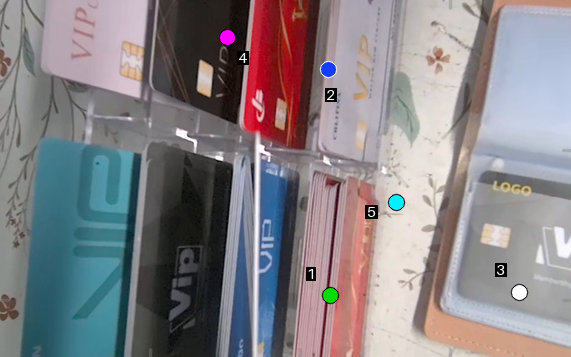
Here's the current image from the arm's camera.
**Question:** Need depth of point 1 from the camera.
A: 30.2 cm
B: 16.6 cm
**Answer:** B

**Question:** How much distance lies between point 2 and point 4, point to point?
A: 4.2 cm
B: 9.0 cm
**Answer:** A

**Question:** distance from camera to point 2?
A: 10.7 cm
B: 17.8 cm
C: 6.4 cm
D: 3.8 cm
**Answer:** B

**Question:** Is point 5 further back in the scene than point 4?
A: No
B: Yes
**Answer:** B

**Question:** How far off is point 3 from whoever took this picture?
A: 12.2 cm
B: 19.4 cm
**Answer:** B

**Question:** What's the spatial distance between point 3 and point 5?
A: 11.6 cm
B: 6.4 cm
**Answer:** B

